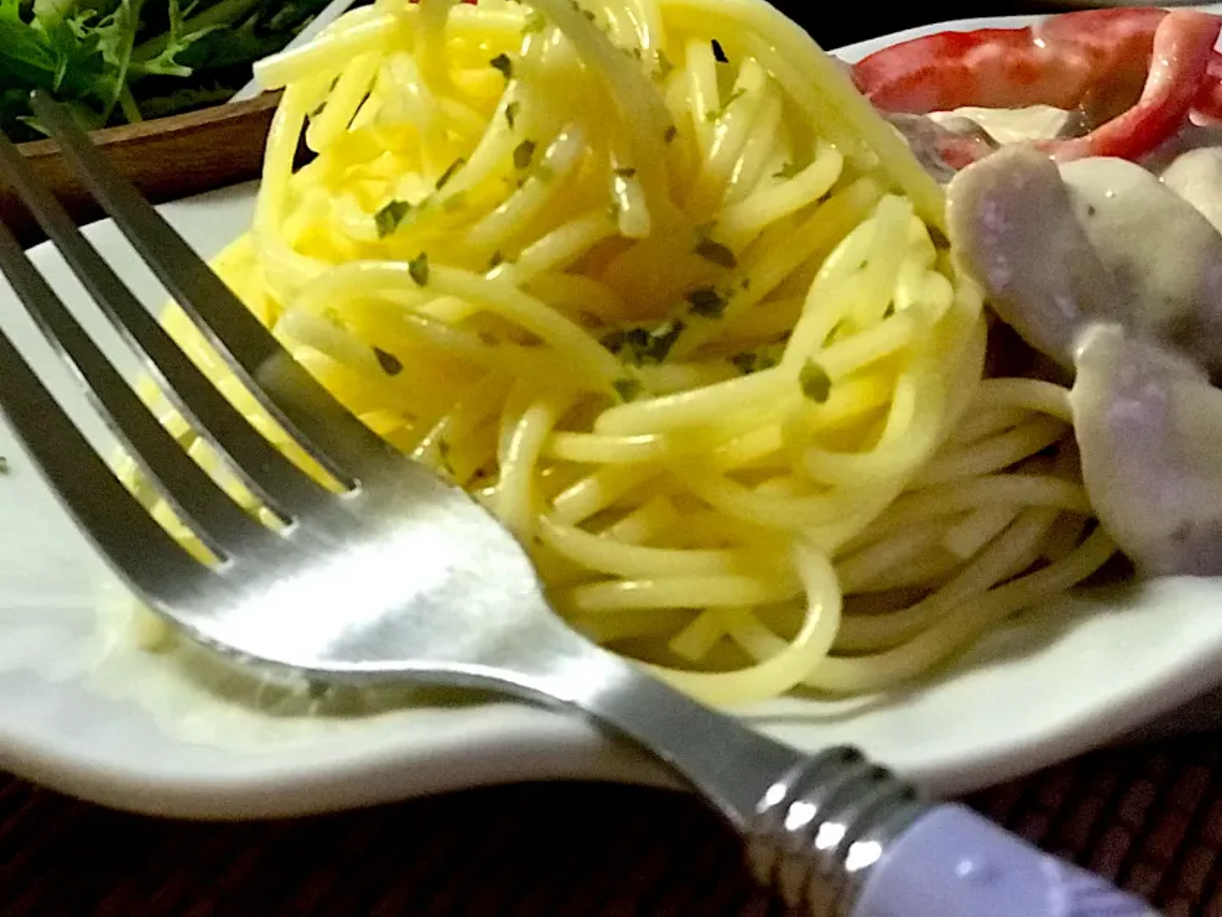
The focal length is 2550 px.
Tell which of the fork tine at x=226, y=318 and the twirled spaghetti at x=663, y=315 is physically bigger.
The twirled spaghetti.
Compute the norm of the vector from the fork tine at x=226, y=318 to the twirled spaghetti at x=663, y=315. Round it. Say it as you would aloud.
Four centimetres.
Estimate the distance from the camera to the twirled spaghetti at x=663, y=315. Round it. Say it as you would aloud.
Twenty-five centimetres.
Camera-to-fork tine at x=226, y=318 range? Round it. Say it as you would aloud.
Twenty-five centimetres.
